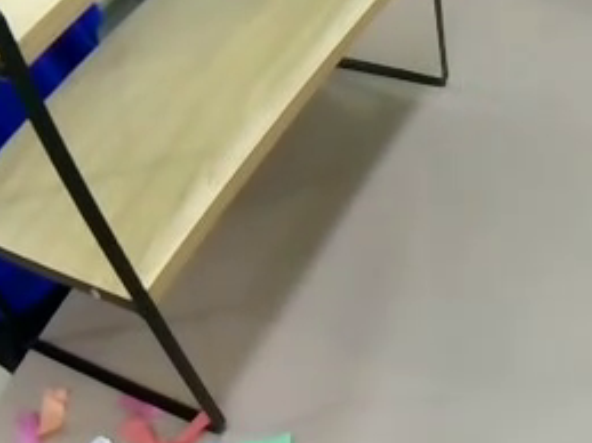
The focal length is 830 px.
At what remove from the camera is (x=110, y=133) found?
1.921 ft

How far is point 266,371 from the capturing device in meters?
0.619

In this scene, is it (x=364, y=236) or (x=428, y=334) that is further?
(x=364, y=236)

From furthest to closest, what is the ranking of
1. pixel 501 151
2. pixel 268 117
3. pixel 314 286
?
1. pixel 501 151
2. pixel 314 286
3. pixel 268 117

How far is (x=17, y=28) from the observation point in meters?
0.359

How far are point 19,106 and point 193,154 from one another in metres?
0.351

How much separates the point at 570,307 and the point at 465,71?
299mm

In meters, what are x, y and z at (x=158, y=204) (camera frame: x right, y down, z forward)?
(-0.088, -0.011, 0.526)

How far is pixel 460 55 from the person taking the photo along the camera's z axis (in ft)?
2.691

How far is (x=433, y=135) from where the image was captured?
0.749 meters

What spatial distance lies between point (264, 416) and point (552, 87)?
1.358ft

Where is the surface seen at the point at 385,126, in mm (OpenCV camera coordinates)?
(81, -89, 771)

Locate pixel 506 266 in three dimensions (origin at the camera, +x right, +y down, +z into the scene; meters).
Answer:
(0.164, 0.034, 0.635)

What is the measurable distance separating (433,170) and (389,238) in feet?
0.276

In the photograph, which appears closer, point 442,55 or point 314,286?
point 314,286

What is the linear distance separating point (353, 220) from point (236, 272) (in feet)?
0.352

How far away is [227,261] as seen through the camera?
70.1 centimetres

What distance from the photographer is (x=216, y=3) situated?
0.674 metres

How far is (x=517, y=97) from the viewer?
0.760 metres

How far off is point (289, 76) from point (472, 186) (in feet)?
0.672

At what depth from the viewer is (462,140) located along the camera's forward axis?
738 mm

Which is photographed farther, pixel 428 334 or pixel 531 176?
pixel 531 176

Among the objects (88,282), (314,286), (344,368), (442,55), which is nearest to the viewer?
(88,282)
